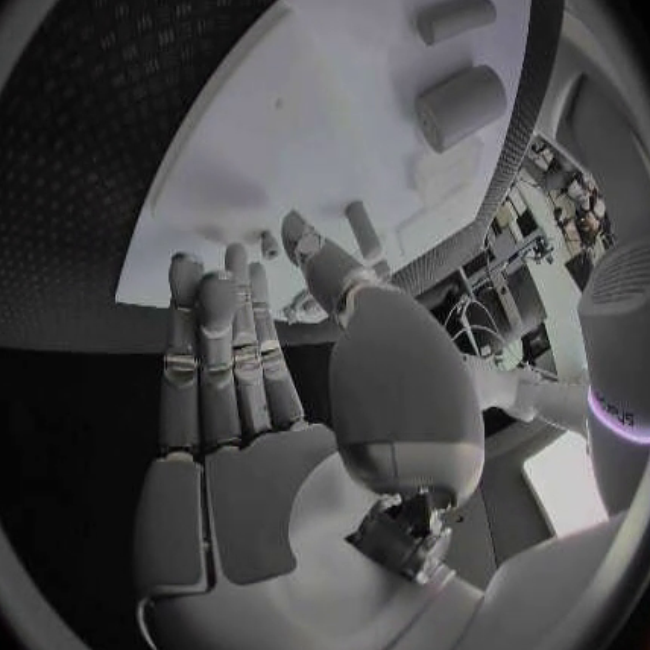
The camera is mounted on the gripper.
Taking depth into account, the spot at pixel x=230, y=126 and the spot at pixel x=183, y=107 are 1.2 inches apart.
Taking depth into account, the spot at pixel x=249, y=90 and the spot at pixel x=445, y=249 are 18.8 inches apart.
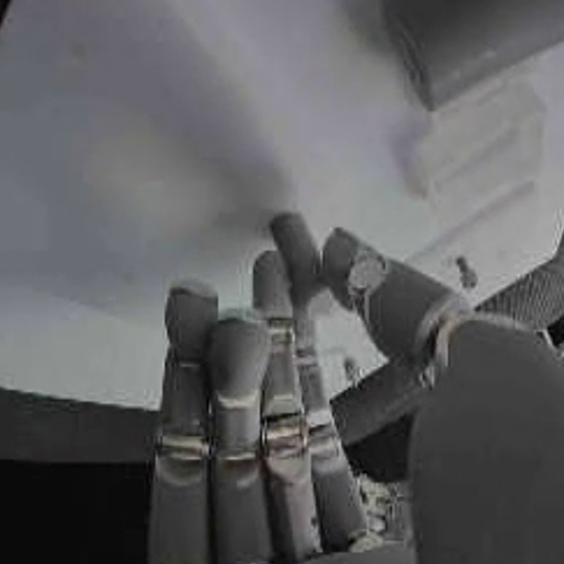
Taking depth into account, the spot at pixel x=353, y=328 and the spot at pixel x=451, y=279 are 3.6 inches apart.
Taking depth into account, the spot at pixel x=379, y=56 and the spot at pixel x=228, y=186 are 2.8 inches apart.
